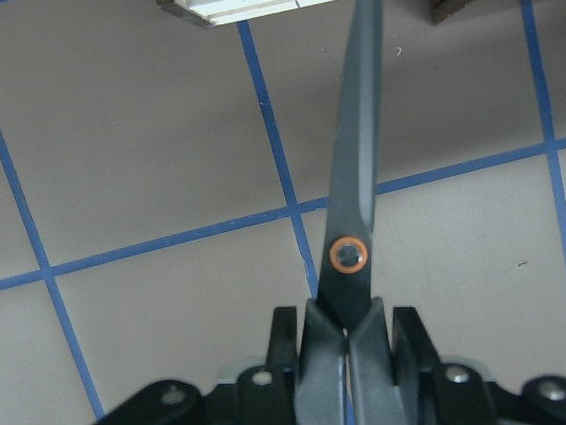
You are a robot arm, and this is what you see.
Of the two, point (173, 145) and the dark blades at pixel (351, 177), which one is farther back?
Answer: It's point (173, 145).
